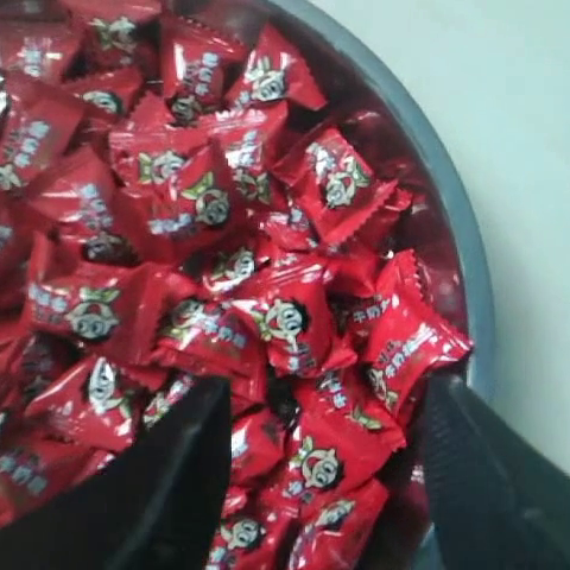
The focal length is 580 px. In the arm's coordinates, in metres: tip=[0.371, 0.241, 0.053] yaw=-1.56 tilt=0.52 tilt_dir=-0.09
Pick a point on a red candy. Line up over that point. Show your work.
Red candy: pixel (276, 76)
Going straight down, the gripper lands at: (317, 396)
Error right in the image ≈ -0.015 m
Error up in the image ≈ 0.097 m
Image right, in the arm's axes = (cos(yaw), sin(yaw)) = (cos(-1.56), sin(-1.56)) = (0.011, -1.000)
Image up, in the arm's axes = (-sin(yaw), cos(yaw)) = (1.000, 0.011)
Move = error right × image right + error up × image up = -0.015 × (0.011, -1.000) + 0.097 × (1.000, 0.011) = (0.097, 0.016) m
Goal = tip + move = (0.371, 0.241) + (0.097, 0.016) = (0.468, 0.257) m
Distance to move = √(0.097² + 0.016²) = 0.098 m
Lined up to begin with (within 0.02 m)? 0.098 ≥ 0.02, so no
